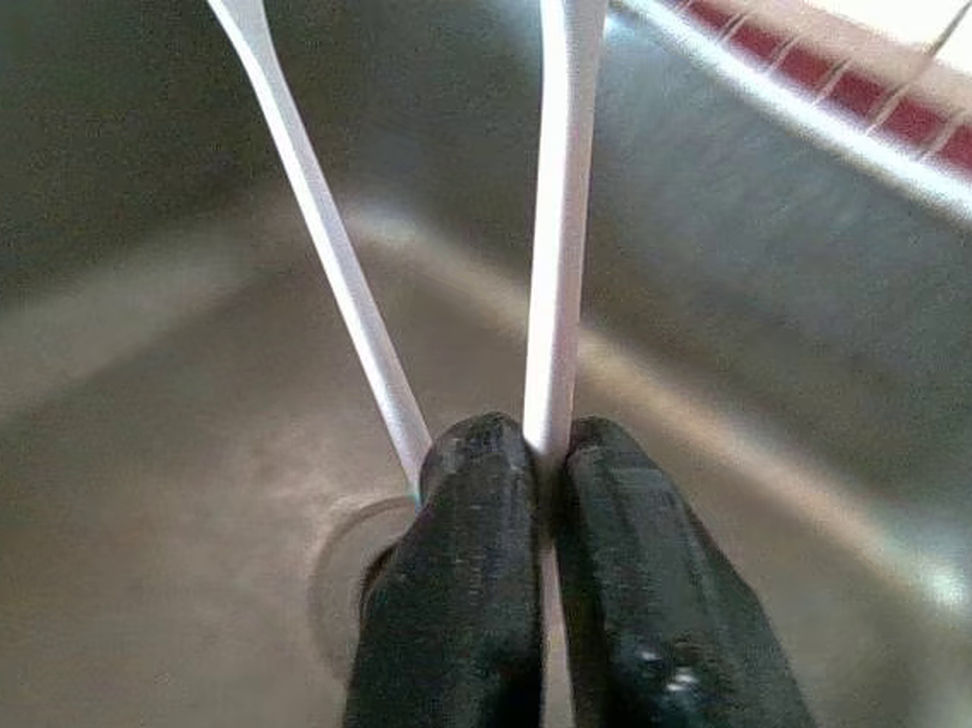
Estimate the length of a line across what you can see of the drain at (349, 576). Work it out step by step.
Real size ≈ 6.1 cm
Opposite edges: (319, 651), (380, 502)
Apparent size = sqrt((380 - 319)^2 + (651 - 502)^2) = 161 px
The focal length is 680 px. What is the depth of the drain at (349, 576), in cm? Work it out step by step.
Distance = focal length * real size / apparent size = 680 * 6.1 / 161 = 25.8 cm
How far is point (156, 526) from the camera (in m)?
0.249
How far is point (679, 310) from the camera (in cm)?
28.0
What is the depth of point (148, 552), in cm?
24.4
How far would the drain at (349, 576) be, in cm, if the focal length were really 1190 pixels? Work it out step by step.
Distance = focal length * real size / apparent size = 1190 * 6.1 / 161 = 45.1 cm
